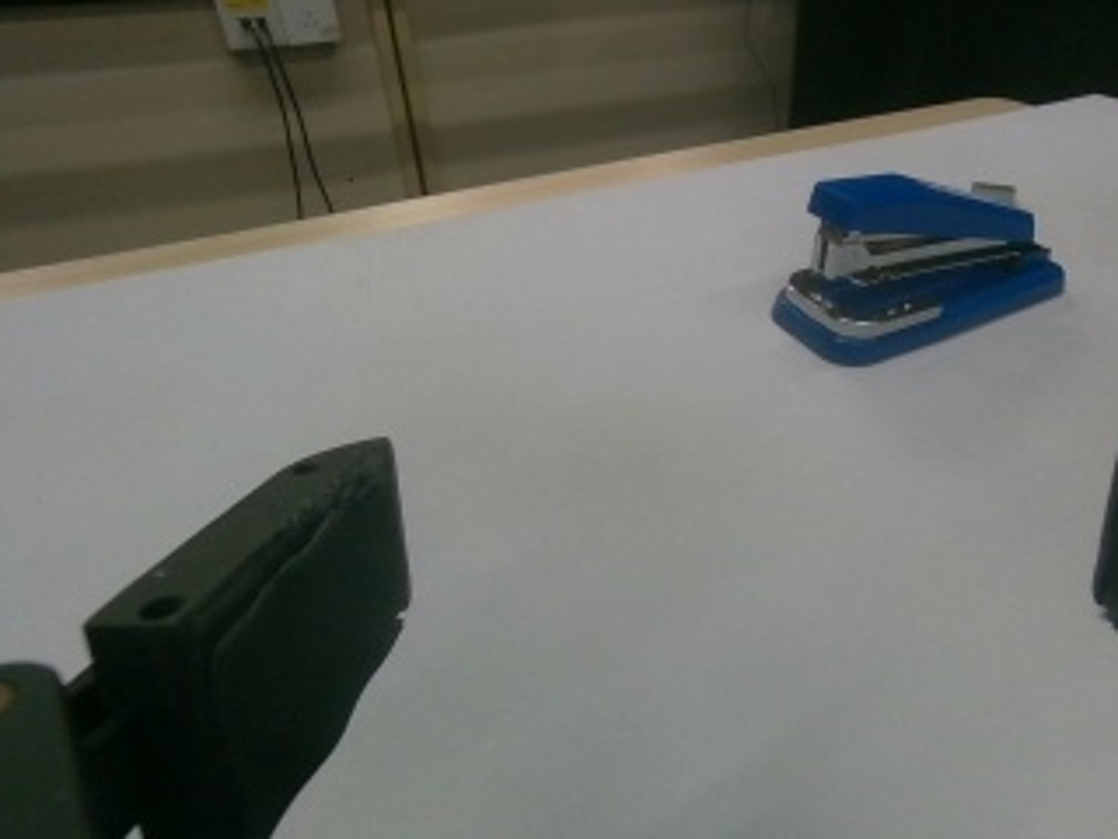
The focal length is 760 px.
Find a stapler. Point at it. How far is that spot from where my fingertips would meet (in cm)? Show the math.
Where the fingertips would meet: pixel (739, 470), depth ≈ 11.4 cm
Stapler: pixel (917, 267), depth ≈ 30.7 cm
Forward = object depth - fingertip depth = 30.7 - 11.4 = 19.3 cm
Right of the fingertips ≈ 8.9 cm
Down from the fingertips ≈ -6.9 cm
Straight-line distance = √(forward² + right² + down²) = √(19.3² + 8.9² + (-6.9)²) = 22.3 cm
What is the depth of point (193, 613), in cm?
5.8
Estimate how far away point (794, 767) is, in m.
0.166
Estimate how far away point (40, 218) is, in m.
1.135
